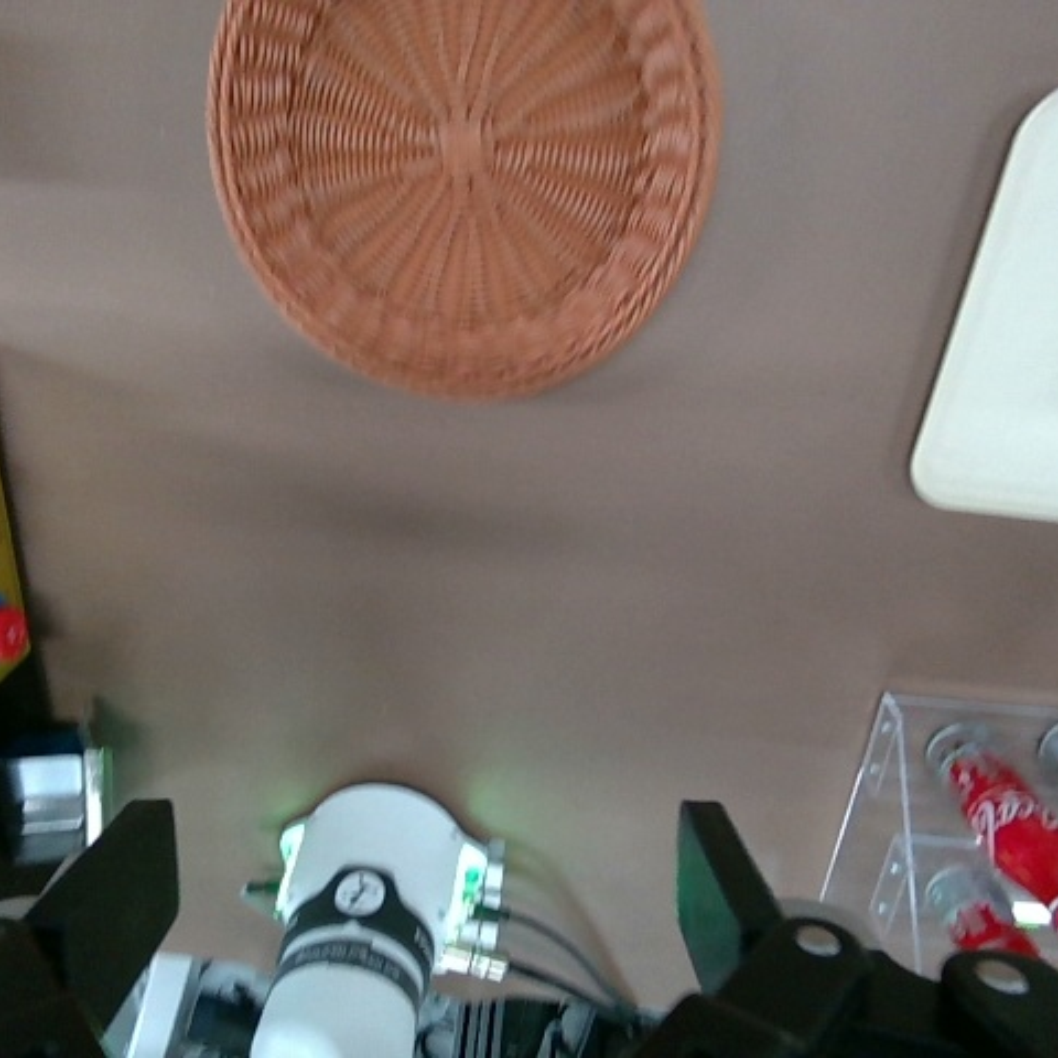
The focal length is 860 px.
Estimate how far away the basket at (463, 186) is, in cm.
50.7
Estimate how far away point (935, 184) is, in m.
0.524
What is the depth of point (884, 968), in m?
0.106
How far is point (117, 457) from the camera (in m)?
0.644
